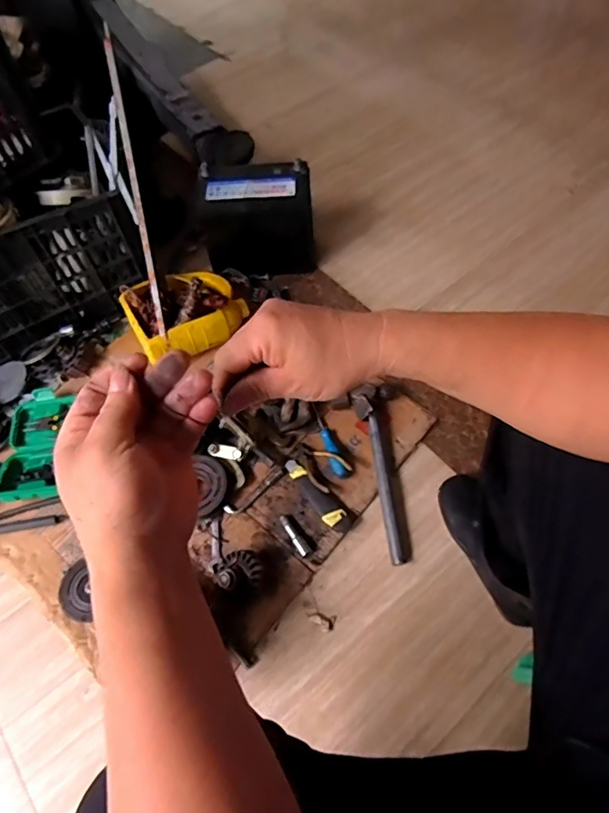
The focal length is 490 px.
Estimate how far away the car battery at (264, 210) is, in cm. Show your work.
Edge pixels: (198, 218), (312, 218)
Real size across the line of sight ≈ 24.9 cm
Apparent size = 312 − 198 = 114 px
Distance from the camera = focal length × real size ÷ apparent size = 490 × 24.9 ÷ 114 = 107.0 cm
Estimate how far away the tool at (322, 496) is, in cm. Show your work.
Edge pixels: (290, 459), (347, 531)
Real size across the line of sight ≈ 15.8 cm
Apparent size = √((347 − 290)² + (531 − 459)²) = 92 px
Distance from the camera = focal length × real size ÷ apparent size = 490 × 15.8 ÷ 92 = 84.2 cm
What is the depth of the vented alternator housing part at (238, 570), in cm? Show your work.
Edge pixels: (213, 570), (263, 570)
Real size across the line of sight ≈ 7.9 cm
Apparent size = 263 − 213 = 50 px
Distance from the camera = focal length × real size ÷ apparent size = 490 × 7.9 ÷ 50 = 77.4 cm
